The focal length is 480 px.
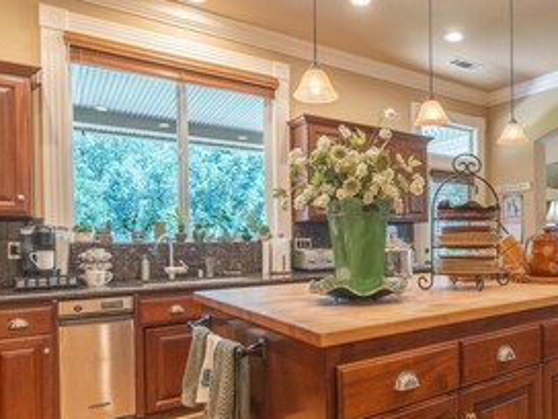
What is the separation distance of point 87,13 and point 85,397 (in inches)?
101

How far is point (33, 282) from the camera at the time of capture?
3.47 meters

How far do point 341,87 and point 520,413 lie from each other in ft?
12.4

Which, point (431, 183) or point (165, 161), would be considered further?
point (431, 183)

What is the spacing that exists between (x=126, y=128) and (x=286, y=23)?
4.96 feet

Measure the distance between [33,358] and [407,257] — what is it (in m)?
2.90

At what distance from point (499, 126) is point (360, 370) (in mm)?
5032

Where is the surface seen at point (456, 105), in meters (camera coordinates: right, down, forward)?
(2.12, -1.23, 5.35)

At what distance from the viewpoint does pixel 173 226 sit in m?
4.17

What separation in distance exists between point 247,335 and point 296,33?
3.33m

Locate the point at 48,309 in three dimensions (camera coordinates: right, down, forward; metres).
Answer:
(-1.20, 0.58, 3.18)

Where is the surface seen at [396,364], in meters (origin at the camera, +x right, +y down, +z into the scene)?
(0.34, 0.44, 1.30)

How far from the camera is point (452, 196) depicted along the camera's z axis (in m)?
5.36

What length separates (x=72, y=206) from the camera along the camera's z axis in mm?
3864

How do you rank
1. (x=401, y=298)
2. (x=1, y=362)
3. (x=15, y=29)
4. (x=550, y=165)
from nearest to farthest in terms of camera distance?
(x=401, y=298)
(x=1, y=362)
(x=15, y=29)
(x=550, y=165)

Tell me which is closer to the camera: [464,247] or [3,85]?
[464,247]

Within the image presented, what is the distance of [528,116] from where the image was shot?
16.2 ft

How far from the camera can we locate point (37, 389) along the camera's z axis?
3159 millimetres

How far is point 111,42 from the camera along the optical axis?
3.96m

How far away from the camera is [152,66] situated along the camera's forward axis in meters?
4.12

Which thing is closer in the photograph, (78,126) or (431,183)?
(78,126)

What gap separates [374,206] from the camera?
160 cm

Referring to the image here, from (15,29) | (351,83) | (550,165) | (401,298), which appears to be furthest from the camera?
(550,165)
